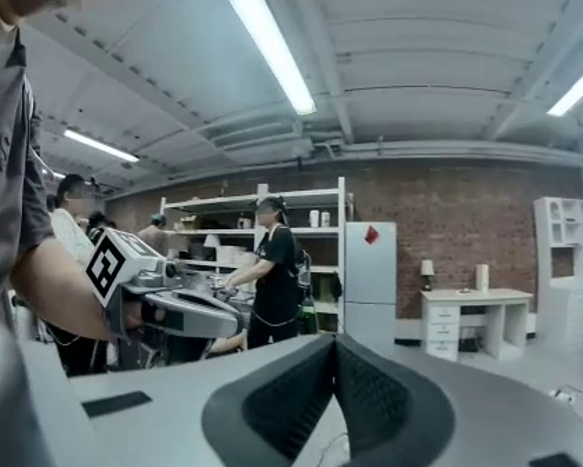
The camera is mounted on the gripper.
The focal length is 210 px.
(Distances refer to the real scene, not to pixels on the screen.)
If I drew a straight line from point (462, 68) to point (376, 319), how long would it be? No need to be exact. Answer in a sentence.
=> They're about 2.6 meters apart.
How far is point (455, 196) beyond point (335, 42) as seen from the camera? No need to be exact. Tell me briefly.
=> Looks like 0.8 meters.
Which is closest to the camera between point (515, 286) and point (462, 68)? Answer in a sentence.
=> That's point (462, 68).
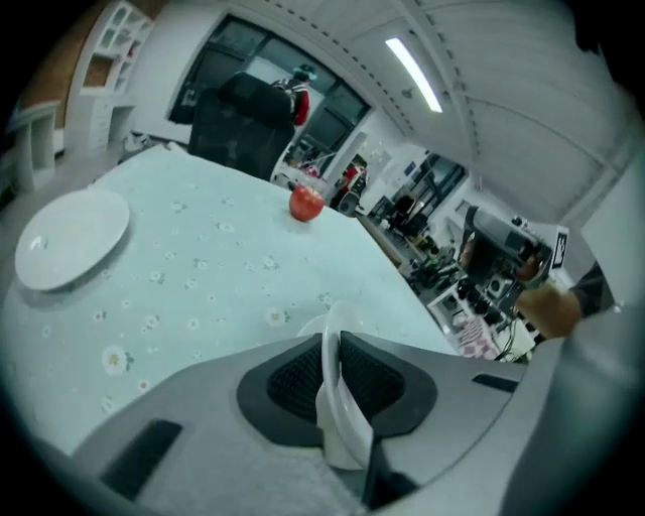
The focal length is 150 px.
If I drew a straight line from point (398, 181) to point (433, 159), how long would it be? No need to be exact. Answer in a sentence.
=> They're about 1.9 meters apart.
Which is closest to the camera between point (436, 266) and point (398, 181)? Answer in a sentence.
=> That's point (436, 266).
